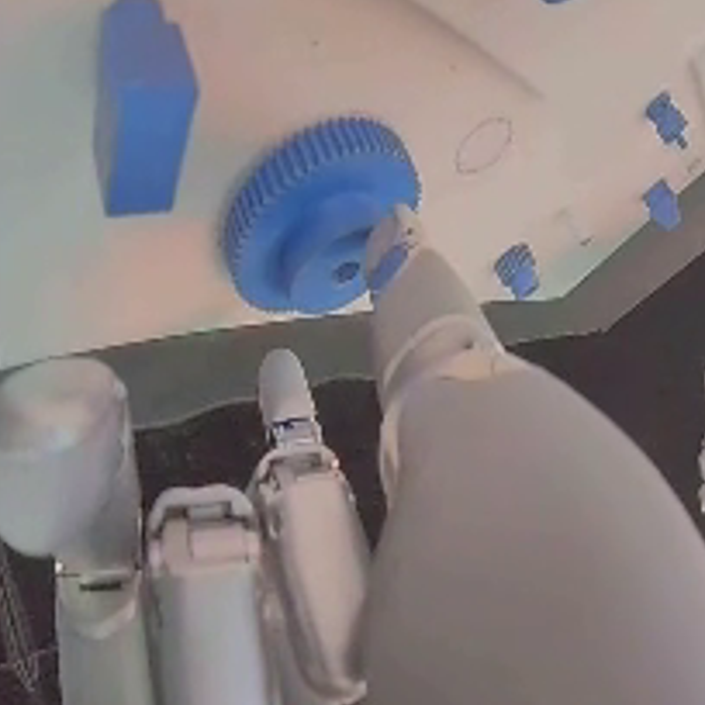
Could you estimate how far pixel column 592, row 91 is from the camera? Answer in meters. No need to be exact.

0.16 meters

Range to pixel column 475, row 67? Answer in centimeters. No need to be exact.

13 centimeters

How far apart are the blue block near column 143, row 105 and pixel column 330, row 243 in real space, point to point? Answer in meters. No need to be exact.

0.07 meters

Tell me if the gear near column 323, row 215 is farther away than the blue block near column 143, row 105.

yes

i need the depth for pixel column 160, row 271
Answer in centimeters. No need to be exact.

13 centimeters

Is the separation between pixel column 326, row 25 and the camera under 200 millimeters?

yes

